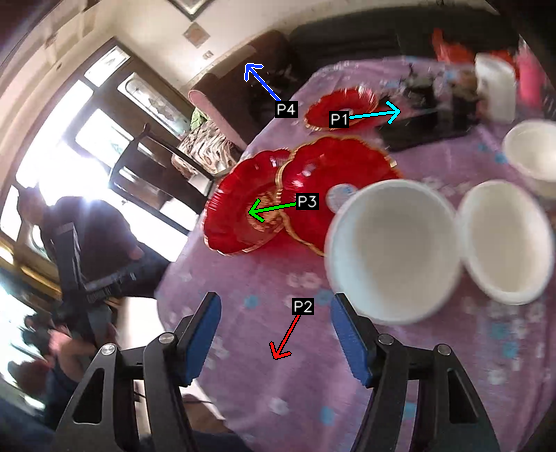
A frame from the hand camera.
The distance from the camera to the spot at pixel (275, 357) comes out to 9.3 inches.
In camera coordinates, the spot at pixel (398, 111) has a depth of 11.9 inches.
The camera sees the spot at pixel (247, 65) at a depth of 42.8 inches.
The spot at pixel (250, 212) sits 14.1 inches from the camera.
